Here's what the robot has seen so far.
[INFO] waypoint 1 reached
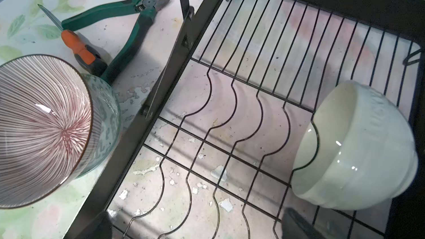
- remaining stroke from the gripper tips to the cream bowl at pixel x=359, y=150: 5 cm
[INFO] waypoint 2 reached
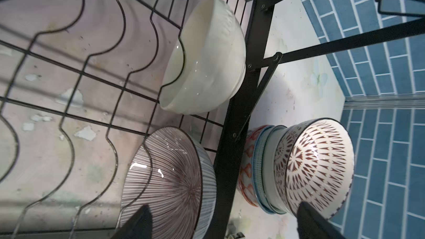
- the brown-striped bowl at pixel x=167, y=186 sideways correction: 6 cm left
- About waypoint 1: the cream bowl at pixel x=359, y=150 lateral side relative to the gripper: Right
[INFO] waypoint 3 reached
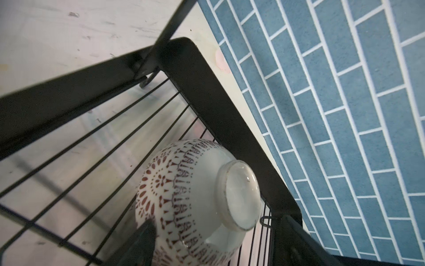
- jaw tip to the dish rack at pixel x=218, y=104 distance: 14 cm
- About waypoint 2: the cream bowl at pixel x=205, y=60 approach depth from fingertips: 7 cm
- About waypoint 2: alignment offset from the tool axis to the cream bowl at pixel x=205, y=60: 1 cm left, 6 cm up
